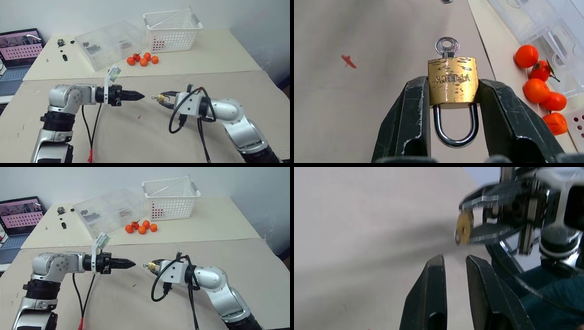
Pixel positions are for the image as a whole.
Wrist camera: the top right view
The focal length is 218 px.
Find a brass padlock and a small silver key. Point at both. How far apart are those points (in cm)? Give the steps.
Brass padlock: pixel (453, 80), depth ≈ 9.8 cm
Small silver key: pixel (446, 44), depth ≈ 11.5 cm
Gap across the image ≈ 1.8 cm
Depth gap = 11.5 − 9.8 = 1.7 cm
Distance = √(gap across the image² + depth gap²) = √(1.8² + 1.7²) = 2.5 cm
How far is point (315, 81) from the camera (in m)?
0.16
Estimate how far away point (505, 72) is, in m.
0.35
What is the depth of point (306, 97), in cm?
15.4
